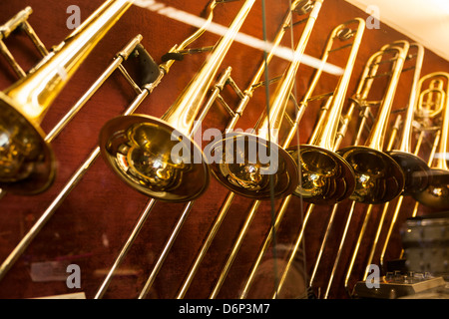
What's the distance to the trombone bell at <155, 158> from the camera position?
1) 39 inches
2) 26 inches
1
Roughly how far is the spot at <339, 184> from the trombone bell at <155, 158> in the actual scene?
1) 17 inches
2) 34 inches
1
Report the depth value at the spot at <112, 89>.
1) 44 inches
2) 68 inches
1
